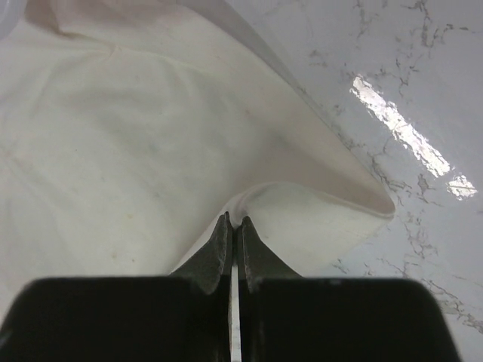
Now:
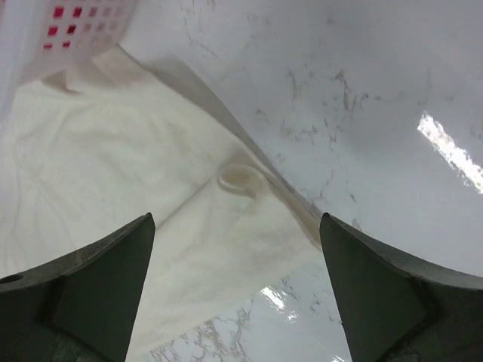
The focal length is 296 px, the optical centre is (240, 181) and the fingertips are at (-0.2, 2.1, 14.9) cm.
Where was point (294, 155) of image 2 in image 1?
[355, 105]
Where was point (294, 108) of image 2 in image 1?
[360, 46]
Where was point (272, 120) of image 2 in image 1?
[330, 63]
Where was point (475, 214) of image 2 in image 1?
out of view
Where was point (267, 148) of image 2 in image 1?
[322, 98]
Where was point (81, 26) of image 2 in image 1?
out of view
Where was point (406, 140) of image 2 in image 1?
out of view
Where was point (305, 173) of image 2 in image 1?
[367, 126]
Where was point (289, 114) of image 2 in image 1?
[353, 54]
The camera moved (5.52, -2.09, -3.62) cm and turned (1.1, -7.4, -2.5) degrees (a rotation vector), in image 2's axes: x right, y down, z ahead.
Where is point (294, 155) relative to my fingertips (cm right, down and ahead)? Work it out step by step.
Match in image 1: (355, 105)
Lens distortion: small
Corrected for the turn = (355, 105) rotated by (-1.1, 7.4, 2.5) degrees = (404, 113)
Disparity in x = 404 − 294 = 110 px
Pixels from centre = 404 − 240 = 164 px
Depth = (focal length × move right − pixels from centre × move ahead) / disparity = (296 × 5.52 − 164 × (-3.62)) / 110 = (1633.92 − (-593.68)) / 110 = 2227.6 / 110 = 20.3 cm
Right of the camera = (x − centre x) × depth / focal length = (294 − 240) × 20.3 / 296 = 3.7 cm
Down from the camera = (y − centre y) × depth / focal length = (155 − 181) × 20.3 / 296 = -1.8 cm
Offset = (right, down, depth) − fingertips = (3.7, -1.8, 20.3) − (-0.2, 2.1, 14.9) = (3.9, -3.9, 5.4) cm
Between the fingers? no
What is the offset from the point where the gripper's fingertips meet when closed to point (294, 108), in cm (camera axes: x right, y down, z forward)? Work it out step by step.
Match in image 1: (360, 46)
Lens distortion: small
Corrected for the turn = (360, 46) rotated by (-1.1, 7.4, 2.5) degrees = (412, 51)
Disparity in x = 412 − 294 = 118 px
Pixels from centre = 412 − 240 = 172 px
Depth = (focal length × move right − pixels from centre × move ahead) / disparity = (296 × 5.52 − 172 × (-3.62)) / 118 = (1633.92 − (-622.64)) / 118 = 2256.56 / 118 = 19.1 cm
Right of the camera = (x − centre x) × depth / focal length = (294 − 240) × 19.1 / 296 = 3.5 cm
Down from the camera = (y − centre y) × depth / focal length = (108 − 181) × 19.1 / 296 = -4.7 cm
Offset = (right, down, depth) − fingertips = (3.5, -4.7, 19.1) − (-0.2, 2.1, 14.9) = (3.7, -6.8, 4.2) cm
Between the fingers? no
